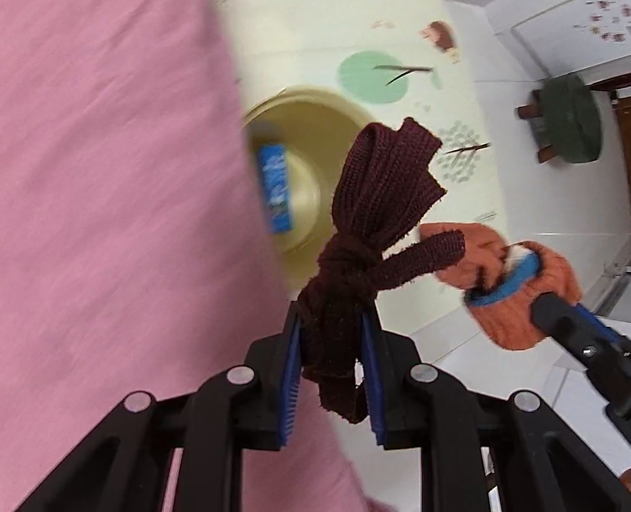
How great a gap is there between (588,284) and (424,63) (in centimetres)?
136.0

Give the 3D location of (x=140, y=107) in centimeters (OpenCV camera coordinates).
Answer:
(-10.3, -8.3, 16.4)

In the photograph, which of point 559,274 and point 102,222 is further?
point 102,222

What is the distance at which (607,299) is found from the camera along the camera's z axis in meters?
1.205

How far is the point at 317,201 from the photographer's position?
732mm

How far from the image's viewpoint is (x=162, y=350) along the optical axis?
176mm

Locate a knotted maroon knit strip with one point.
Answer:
[375, 222]

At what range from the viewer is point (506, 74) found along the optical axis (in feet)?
3.174

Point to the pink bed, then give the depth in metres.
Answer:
(55, 189), 0.147 metres

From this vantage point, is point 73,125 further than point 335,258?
Yes

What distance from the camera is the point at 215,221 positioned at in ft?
0.625

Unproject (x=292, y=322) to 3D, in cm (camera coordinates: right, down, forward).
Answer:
(-0.7, 2.1, 10.6)

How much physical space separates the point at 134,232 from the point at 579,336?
22.8cm

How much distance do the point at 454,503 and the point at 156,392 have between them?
0.181 metres

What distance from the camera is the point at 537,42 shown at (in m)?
0.852

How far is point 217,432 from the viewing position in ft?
0.216

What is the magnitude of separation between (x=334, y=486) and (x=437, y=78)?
996mm

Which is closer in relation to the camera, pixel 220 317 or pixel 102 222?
pixel 102 222

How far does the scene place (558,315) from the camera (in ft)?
0.412

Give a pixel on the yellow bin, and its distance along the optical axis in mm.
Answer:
[309, 117], 533 mm
